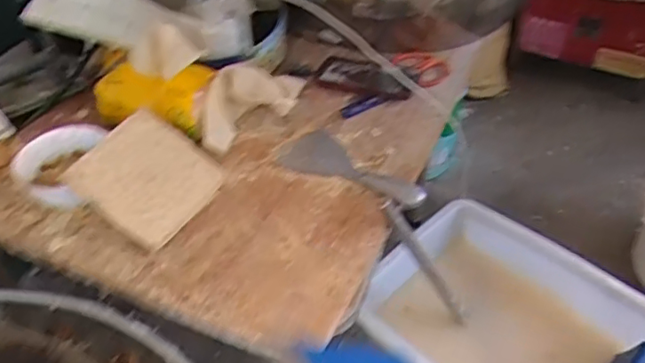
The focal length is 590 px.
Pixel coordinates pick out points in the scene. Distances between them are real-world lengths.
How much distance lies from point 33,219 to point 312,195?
1.124ft

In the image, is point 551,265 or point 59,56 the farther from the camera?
point 59,56

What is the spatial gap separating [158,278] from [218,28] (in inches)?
16.03

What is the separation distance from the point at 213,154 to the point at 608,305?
1.874ft

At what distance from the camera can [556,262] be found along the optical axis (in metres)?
0.84

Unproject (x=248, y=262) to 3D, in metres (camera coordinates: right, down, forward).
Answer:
(-0.084, 0.092, 0.665)

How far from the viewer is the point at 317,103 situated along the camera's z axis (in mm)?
902

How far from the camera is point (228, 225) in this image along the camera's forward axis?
712mm

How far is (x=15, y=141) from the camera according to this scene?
83.5 cm

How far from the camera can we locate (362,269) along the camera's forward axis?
657mm

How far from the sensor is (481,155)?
58.70 inches

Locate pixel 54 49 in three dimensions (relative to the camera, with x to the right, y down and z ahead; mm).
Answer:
(-471, -232, 1039)

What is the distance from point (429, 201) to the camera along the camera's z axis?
161.6cm

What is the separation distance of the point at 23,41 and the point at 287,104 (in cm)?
49.7

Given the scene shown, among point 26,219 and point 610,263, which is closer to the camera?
point 26,219

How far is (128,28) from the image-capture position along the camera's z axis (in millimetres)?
916

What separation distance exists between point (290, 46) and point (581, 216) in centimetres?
83.7

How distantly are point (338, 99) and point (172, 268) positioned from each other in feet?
1.23

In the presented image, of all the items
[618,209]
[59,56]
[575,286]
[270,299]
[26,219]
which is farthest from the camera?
[618,209]

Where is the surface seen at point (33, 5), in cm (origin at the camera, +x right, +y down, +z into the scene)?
(-41.2, -25.0, 84.0)

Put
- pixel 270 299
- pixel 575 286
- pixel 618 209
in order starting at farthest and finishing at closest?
pixel 618 209 > pixel 575 286 > pixel 270 299

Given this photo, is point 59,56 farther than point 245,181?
Yes

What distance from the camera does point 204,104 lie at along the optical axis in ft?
2.70
